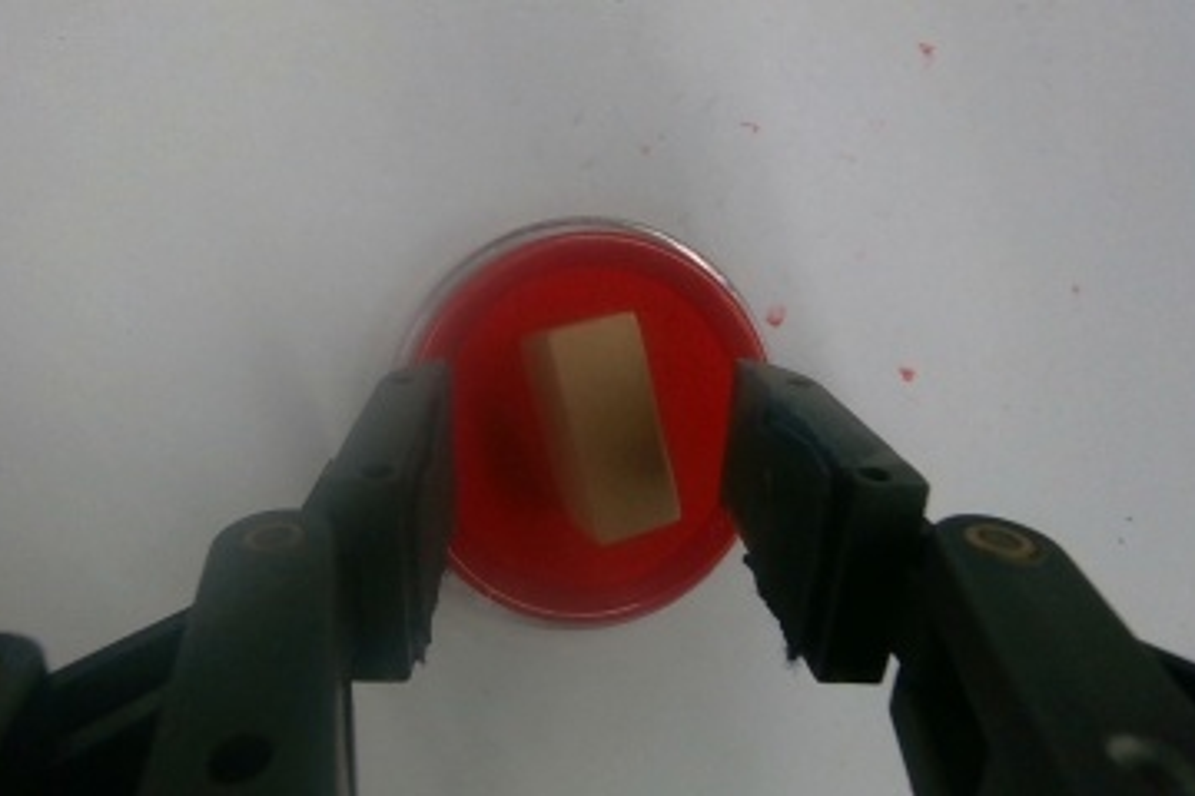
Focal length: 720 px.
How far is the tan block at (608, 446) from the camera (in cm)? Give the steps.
True size ≈ 3.6 cm
Edges: (578, 324), (631, 536)
Size in pixels = √((631 - 578)² + (536 - 324)²) = 219 px
Depth = focal length × true size / size in pixels = 720 × 3.6 / 219 = 11.8 cm
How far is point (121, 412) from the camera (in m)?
0.133
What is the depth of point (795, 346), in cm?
16.7
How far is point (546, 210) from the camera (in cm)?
14.9
